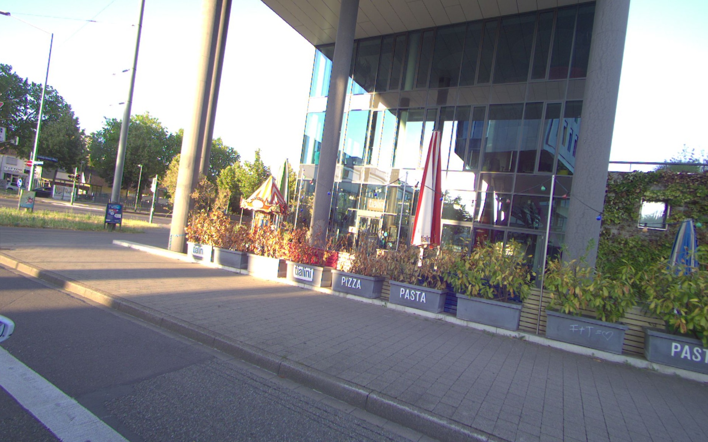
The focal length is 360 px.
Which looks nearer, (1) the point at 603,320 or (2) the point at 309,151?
(1) the point at 603,320

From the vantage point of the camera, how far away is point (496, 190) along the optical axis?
14.4 meters

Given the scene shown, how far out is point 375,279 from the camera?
753cm

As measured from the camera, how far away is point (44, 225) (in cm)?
1459

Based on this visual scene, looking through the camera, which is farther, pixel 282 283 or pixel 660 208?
pixel 660 208

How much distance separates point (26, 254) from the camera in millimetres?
7982

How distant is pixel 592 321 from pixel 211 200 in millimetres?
10956

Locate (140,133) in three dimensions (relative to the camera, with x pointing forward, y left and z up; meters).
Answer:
(58.24, 34.39, 15.08)

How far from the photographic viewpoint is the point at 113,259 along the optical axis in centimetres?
882

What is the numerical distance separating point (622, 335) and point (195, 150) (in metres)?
11.5

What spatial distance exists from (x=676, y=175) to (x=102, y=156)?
76.6 m

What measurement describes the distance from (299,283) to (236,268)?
2031 mm

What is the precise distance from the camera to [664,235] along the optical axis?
51.5 feet

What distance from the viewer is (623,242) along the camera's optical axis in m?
16.3

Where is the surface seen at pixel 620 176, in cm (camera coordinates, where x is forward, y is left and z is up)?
(1660, -1211, 241)

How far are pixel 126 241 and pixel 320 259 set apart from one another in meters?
9.58

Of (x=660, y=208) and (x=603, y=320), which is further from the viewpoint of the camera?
(x=660, y=208)

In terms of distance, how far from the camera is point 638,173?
1617 centimetres

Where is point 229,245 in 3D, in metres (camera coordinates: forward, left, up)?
(9.09, 3.15, -0.35)

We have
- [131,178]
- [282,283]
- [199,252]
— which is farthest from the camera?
[131,178]

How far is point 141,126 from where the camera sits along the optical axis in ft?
193

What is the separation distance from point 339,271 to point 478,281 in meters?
2.90

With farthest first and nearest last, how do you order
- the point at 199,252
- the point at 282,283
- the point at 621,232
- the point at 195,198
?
the point at 621,232 → the point at 195,198 → the point at 199,252 → the point at 282,283
